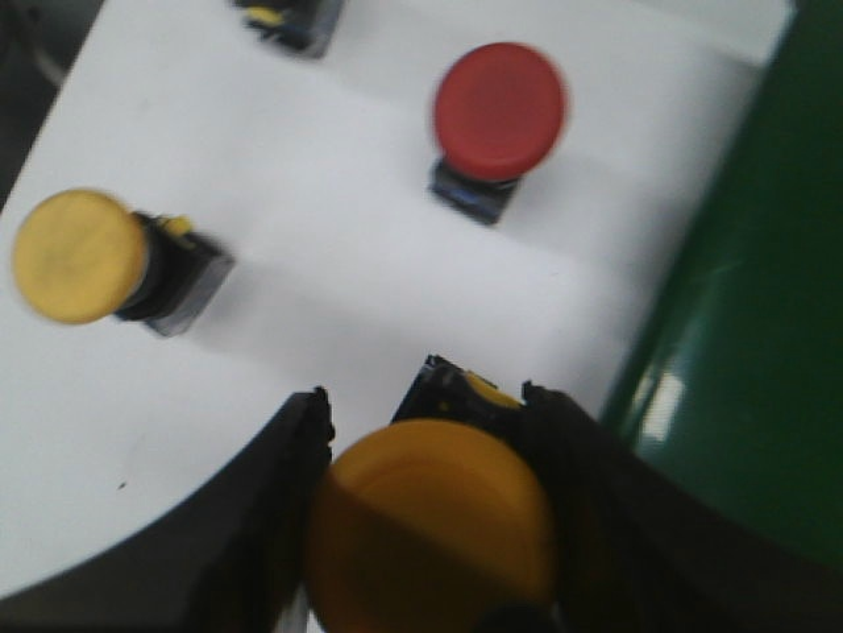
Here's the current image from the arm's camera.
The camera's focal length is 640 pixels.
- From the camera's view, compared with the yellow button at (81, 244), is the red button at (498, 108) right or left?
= right
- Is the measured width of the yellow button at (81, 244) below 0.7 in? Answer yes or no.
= no
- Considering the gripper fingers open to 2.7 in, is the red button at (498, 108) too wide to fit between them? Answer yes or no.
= no
